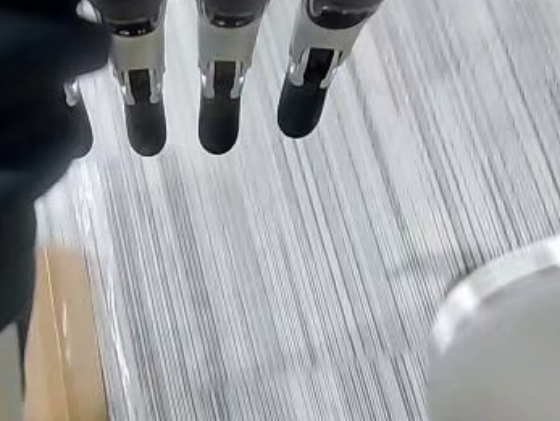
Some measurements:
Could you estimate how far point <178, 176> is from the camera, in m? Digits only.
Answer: 0.598
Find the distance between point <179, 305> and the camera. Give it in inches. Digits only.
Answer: 22.3
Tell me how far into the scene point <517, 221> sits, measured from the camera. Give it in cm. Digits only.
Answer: 47.2
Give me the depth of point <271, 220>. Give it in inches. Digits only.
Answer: 21.6
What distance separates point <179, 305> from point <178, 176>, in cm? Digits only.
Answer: 16.1
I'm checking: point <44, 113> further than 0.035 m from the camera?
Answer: Yes
